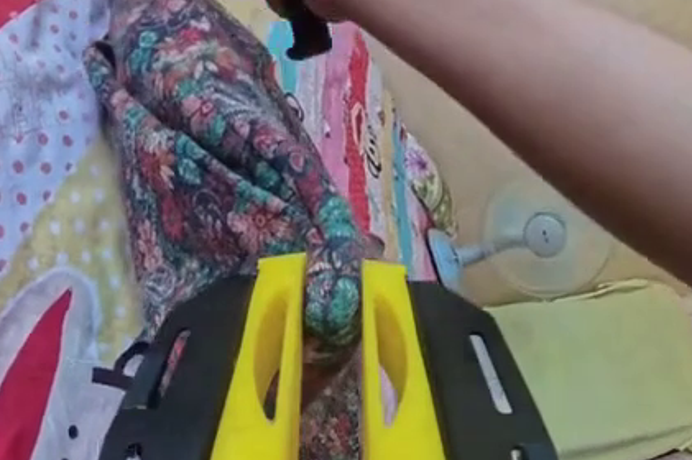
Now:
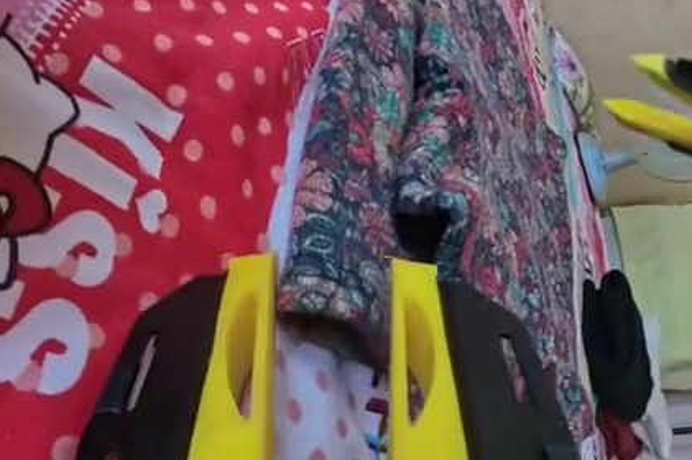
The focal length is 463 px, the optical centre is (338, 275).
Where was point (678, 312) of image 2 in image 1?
[554, 403]
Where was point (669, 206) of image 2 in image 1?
[540, 301]
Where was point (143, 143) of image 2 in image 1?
out of view
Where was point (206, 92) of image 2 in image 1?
out of view
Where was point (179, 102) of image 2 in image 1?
out of view
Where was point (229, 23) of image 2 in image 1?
out of view
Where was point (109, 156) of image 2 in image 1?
out of view
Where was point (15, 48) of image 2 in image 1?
out of view
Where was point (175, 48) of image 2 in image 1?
out of view
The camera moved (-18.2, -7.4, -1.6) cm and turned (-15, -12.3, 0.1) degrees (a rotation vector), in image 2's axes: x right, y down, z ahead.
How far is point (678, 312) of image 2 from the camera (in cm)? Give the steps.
Same point in image 1: (554, 403)
Lens distortion: too large to triangulate
Depth by eye ≈ 190.6 cm
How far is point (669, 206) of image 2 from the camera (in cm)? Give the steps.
Same point in image 1: (540, 301)
Lens distortion: too large to triangulate
Depth by eye ≈ 209.0 cm
